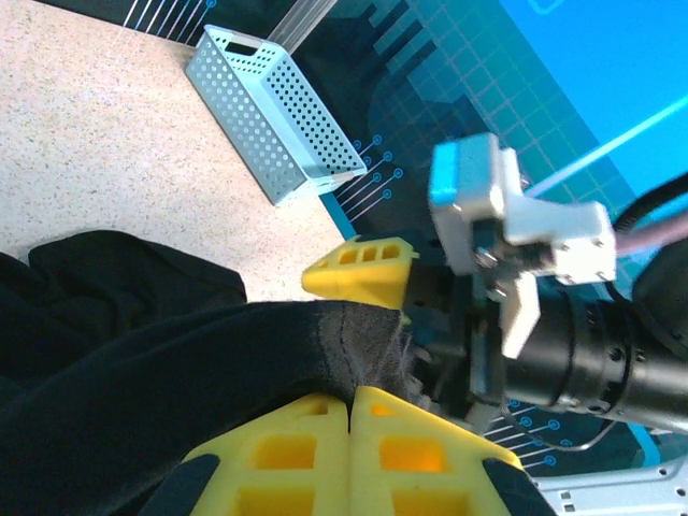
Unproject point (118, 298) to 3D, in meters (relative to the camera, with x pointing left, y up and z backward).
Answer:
(0.195, -0.035, -0.359)

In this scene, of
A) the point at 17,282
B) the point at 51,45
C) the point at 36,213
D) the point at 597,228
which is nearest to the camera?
the point at 597,228

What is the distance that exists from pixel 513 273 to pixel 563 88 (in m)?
0.574

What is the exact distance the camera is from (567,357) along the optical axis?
0.182 m

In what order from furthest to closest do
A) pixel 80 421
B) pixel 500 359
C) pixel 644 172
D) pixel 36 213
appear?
pixel 644 172 > pixel 36 213 > pixel 500 359 > pixel 80 421

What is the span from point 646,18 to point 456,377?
61.2cm

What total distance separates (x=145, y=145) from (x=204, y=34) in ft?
0.715

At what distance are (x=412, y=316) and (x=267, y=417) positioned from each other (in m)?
0.116

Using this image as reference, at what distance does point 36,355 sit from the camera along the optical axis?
0.956ft

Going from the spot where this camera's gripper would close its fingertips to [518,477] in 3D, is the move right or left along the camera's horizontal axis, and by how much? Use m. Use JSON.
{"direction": "right", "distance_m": 0.023}

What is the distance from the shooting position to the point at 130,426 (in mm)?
87

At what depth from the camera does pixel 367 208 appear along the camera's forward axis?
0.798m

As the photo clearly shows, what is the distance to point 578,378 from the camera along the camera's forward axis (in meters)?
0.181

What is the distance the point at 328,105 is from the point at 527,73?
1.168 ft

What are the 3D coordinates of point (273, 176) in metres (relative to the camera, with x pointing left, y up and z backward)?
(0.107, 0.122, -0.636)

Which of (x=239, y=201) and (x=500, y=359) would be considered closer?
(x=500, y=359)

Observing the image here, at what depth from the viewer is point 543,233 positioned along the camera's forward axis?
0.133m

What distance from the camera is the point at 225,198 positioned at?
0.585 m

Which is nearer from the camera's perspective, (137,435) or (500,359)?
(137,435)

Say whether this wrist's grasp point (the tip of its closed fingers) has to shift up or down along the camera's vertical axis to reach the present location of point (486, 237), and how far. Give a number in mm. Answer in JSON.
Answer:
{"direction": "up", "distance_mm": 41}

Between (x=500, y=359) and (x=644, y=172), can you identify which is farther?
(x=644, y=172)

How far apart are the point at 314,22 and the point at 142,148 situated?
440mm

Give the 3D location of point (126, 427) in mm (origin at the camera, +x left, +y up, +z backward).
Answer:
(46, -36, -88)

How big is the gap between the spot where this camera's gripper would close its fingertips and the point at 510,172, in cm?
9.8

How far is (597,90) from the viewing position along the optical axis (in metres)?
0.576

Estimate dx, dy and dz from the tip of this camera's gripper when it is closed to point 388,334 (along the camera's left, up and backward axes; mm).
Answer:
(-9, 16, -7)

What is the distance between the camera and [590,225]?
0.422 feet
